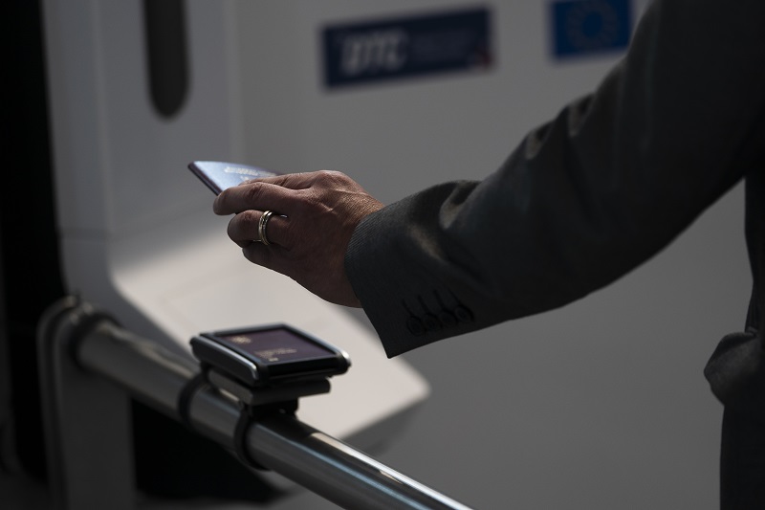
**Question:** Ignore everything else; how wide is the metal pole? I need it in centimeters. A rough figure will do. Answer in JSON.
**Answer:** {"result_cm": 4}

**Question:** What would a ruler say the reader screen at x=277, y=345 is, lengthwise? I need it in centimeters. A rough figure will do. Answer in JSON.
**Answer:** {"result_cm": 9}

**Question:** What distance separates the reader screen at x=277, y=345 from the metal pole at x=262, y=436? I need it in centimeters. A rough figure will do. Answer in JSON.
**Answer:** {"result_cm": 9}

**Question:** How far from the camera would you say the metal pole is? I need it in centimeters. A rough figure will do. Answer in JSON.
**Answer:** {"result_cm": 110}

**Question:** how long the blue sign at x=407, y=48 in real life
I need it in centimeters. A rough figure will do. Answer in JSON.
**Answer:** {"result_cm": 26}

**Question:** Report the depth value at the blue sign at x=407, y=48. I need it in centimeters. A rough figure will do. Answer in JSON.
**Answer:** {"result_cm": 231}

